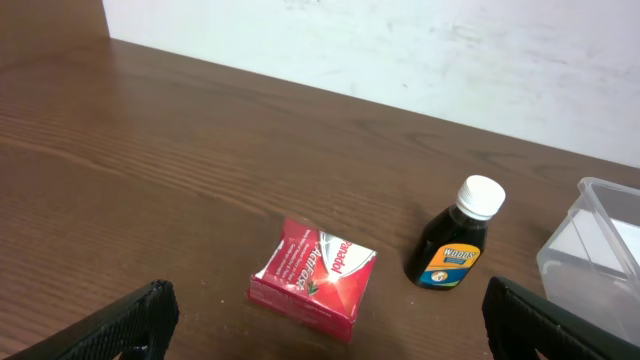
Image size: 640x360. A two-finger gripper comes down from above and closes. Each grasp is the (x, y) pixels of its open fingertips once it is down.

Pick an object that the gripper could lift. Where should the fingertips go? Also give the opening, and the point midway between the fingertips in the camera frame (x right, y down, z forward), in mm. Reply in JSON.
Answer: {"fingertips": [[439, 209], [498, 223]], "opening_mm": 47, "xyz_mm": [115, 28, 254]}

